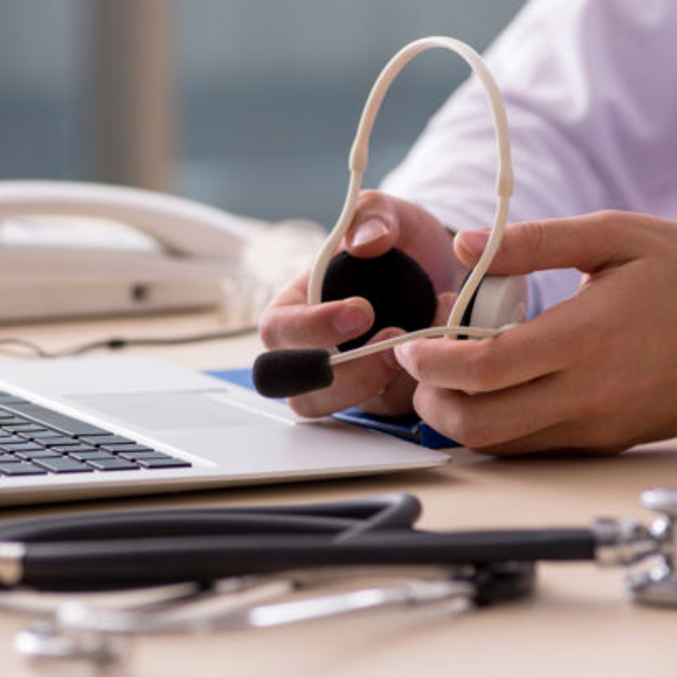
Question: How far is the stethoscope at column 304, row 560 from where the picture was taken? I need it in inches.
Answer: about 27 in

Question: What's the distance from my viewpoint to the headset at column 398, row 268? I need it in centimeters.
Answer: about 97 cm

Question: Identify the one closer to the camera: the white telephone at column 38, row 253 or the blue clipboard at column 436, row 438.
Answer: the blue clipboard

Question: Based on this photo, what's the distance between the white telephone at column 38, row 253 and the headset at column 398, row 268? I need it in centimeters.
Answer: about 44 cm

